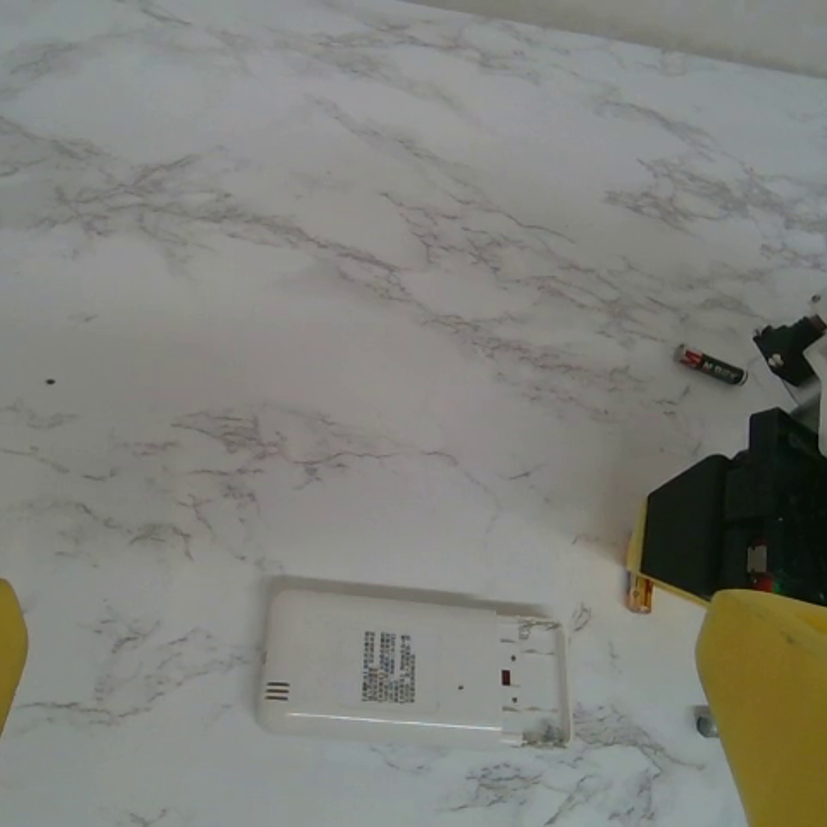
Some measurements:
Query: Identify whether the white remote @ (x=414, y=684) is left or right of the gripper in the image. Reply in plain English.
Result: To center on the white remote @ (x=414, y=684), the arm must translate right.
Query: How far off is the dark battery @ (x=708, y=364) from the hand's fingertips? Reply in plain English.
Result: Distance from the claw tips to the dark battery @ (x=708, y=364) is estimated at 35.5 cm.
Query: How far is the white remote @ (x=414, y=684) from me, looking through this camera? Reply in plain English.
Result: The camera is separated from the white remote @ (x=414, y=684) by 25.9 cm.
Query: How far above or below the gripper's pointing line does the white remote @ (x=414, y=684) sit in the in-hand camera? Reply in plain English.
Result: For the arm to point straight at the white remote @ (x=414, y=684), its up/down shift in the gripper's own frame is 14.7 cm down.
